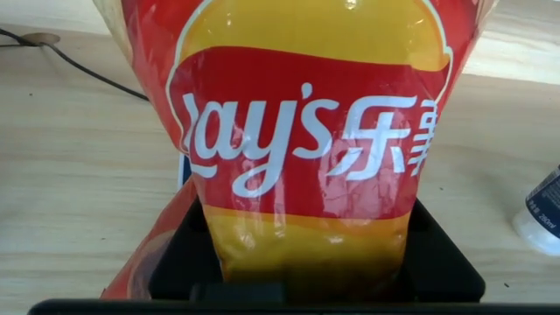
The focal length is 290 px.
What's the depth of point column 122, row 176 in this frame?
I'd estimate 23.7 centimetres.
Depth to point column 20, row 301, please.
The camera is 17.3 centimetres from point column 20, row 301.
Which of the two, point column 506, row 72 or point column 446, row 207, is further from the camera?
point column 506, row 72
